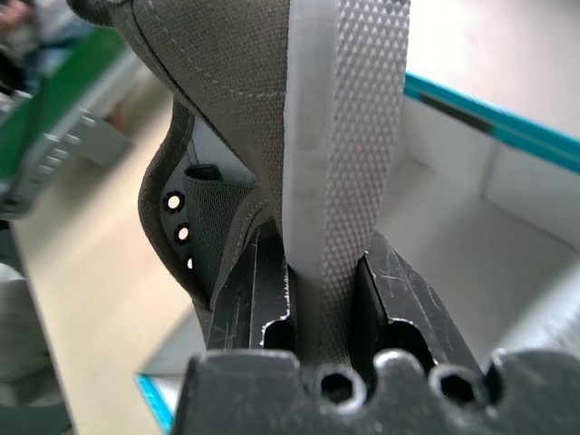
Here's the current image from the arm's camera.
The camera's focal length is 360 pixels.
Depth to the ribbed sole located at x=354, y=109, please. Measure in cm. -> The camera is 5.8 cm from the ribbed sole located at x=354, y=109.
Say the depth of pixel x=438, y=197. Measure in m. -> 0.254 m from the camera.
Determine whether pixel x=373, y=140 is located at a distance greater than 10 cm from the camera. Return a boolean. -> False
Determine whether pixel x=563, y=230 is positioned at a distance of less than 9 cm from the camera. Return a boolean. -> False
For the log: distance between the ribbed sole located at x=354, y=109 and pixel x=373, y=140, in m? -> Close to 0.006 m.
